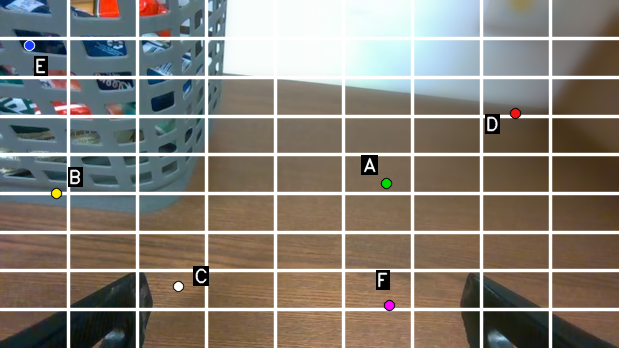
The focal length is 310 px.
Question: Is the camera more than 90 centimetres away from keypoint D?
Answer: Nope

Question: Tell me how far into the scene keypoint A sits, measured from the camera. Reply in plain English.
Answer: From where the picture was taken, keypoint A is about 38.7 centimetres away.

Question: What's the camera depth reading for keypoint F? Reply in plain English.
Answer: Measured from the camera, keypoint F is 26.1 centimetres away.

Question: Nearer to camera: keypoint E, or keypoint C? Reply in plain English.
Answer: Of the two, keypoint E and keypoint C, the one nearest the camera is keypoint E.

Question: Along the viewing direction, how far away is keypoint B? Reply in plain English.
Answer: Looking through the camera, keypoint B is about 28.4 centimetres away.

